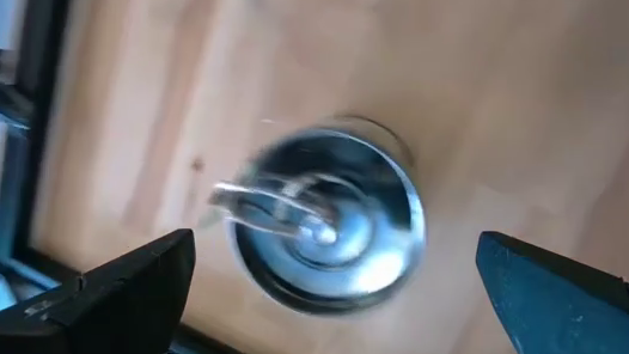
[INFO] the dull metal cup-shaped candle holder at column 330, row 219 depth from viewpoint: 5.9 inches
